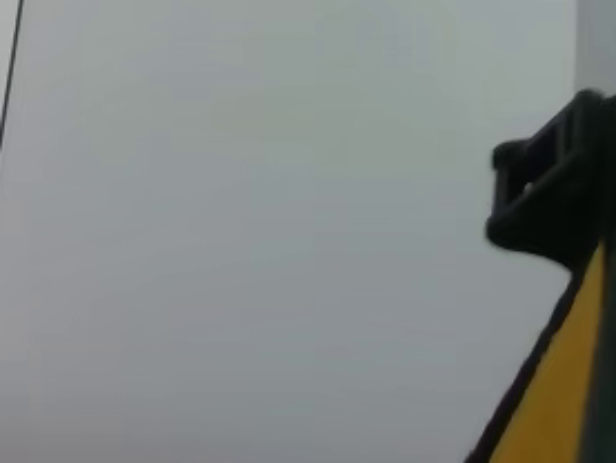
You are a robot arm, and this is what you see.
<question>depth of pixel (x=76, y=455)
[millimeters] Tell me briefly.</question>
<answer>From the viewpoint of this photo, pixel (x=76, y=455) is 868 mm away.</answer>
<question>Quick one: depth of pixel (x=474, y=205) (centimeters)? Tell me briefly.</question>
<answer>The camera sees pixel (x=474, y=205) at a depth of 87.7 cm.</answer>
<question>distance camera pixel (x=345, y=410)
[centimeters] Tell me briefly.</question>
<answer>Pixel (x=345, y=410) has a depth from the camera of 86.2 cm.</answer>
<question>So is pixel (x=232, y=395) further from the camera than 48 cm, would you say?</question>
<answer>Yes</answer>
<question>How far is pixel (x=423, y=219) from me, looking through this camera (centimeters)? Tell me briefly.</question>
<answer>In this image, the depth of pixel (x=423, y=219) is roughly 87.9 cm.</answer>
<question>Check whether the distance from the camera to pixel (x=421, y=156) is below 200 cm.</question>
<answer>Yes</answer>
